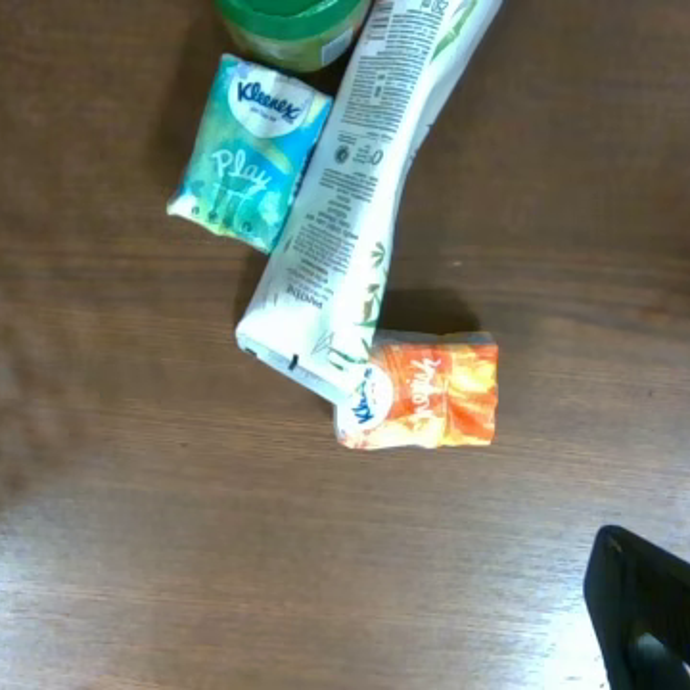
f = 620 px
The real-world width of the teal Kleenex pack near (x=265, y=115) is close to 4.7 cm.
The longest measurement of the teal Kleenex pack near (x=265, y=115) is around 7.4 cm.
